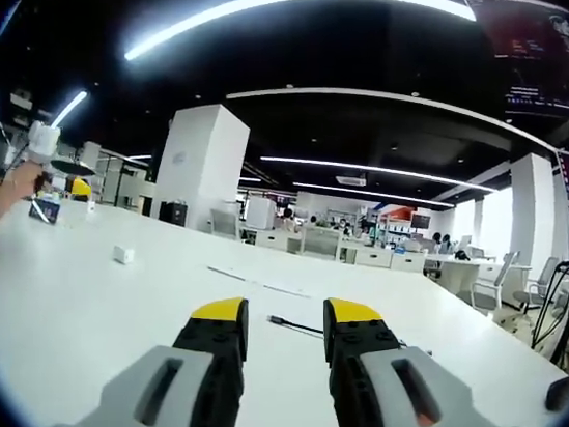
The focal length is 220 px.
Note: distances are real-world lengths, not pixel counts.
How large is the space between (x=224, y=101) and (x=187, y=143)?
3.153ft

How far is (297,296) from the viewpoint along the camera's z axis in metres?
0.47

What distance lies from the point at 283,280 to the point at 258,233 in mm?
2077

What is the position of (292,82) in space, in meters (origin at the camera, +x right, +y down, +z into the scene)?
(0.117, -1.858, 2.711)

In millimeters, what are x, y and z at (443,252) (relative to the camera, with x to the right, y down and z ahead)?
(2628, 670, 2905)

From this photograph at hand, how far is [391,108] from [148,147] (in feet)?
18.50

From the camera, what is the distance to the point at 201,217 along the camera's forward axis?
3.14 metres

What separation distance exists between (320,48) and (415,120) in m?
1.88

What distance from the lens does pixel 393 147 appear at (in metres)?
3.81

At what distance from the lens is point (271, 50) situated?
6.999 feet

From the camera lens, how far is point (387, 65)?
2.00m

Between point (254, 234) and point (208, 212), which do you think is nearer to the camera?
point (254, 234)

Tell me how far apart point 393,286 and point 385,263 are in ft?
5.78

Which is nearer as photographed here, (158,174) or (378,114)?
(378,114)

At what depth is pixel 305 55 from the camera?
2.15 metres

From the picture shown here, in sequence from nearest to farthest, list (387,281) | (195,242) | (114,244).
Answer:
(114,244) → (387,281) → (195,242)

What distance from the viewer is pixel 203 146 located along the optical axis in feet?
10.16

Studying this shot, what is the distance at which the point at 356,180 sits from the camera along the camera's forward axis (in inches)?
190.22

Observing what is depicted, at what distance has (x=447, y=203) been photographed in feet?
15.81

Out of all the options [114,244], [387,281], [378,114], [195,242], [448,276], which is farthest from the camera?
[378,114]

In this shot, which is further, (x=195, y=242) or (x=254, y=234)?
(x=254, y=234)

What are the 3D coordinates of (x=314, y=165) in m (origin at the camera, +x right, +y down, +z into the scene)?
(0.698, -1.114, 4.961)

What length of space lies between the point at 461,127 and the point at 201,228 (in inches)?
176.58
